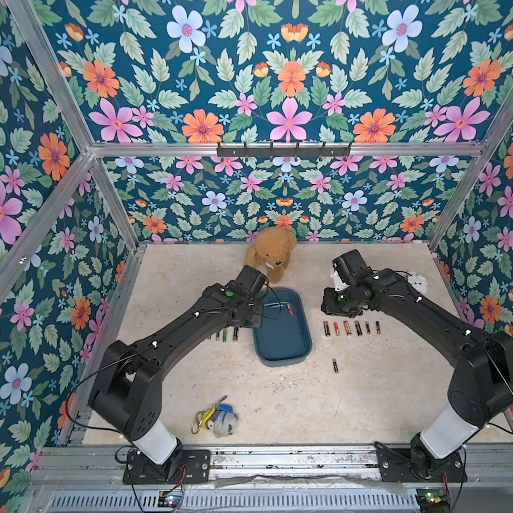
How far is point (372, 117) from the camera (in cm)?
89.6
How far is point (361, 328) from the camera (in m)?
0.99
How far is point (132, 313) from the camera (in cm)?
103.6
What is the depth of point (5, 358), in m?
0.69
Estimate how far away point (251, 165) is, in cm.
101.6
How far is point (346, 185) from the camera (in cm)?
108.0
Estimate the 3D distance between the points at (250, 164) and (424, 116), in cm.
52.5
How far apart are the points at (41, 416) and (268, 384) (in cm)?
58.2
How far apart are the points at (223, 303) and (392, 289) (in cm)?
32.7
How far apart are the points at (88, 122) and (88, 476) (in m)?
0.93
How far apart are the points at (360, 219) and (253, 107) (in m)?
0.56
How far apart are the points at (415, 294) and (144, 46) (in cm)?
83.6
